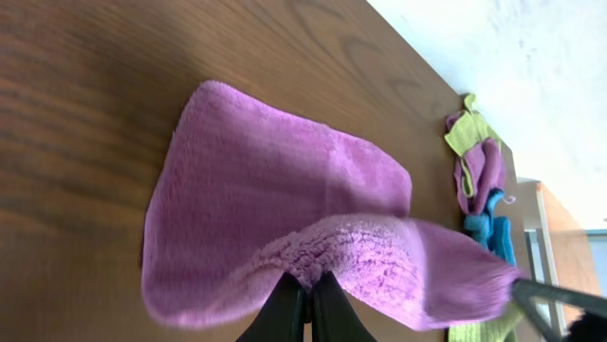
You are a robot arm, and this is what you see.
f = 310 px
For this image, is the surface at x=566, y=221 less than 0.63 m away from the camera? (yes/no) no
how far the surface at x=289, y=321 from the surface at x=256, y=218
Answer in m. ~0.17 m
The surface at x=124, y=70 to the surface at x=86, y=189, how far in m? ~0.08 m
What distance separates the surface at x=42, y=221 from the camera in m? ~0.15 m
